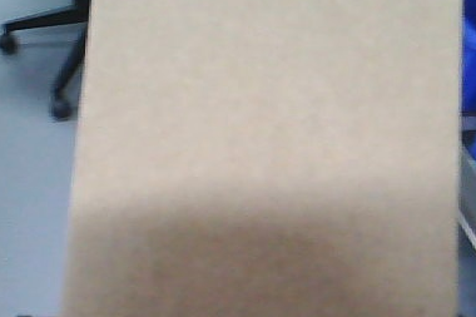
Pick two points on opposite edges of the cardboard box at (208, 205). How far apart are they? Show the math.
Real size ~ 4.8 cm
Endpoints: (72, 204), (456, 209)
Size in the image = sqrt((456 - 72)**2 + (209 - 204)**2) = 384 px
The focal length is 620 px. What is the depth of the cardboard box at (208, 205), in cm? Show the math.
Distance = focal length * real size / size in the image = 620 * 4.8 / 384 = 7.8 cm
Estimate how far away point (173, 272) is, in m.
0.08
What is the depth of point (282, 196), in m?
0.08
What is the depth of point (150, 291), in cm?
7.8
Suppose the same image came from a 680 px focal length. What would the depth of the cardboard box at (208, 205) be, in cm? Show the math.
Distance = focal length * real size / size in the image = 680 * 4.8 / 384 = 8.5 cm
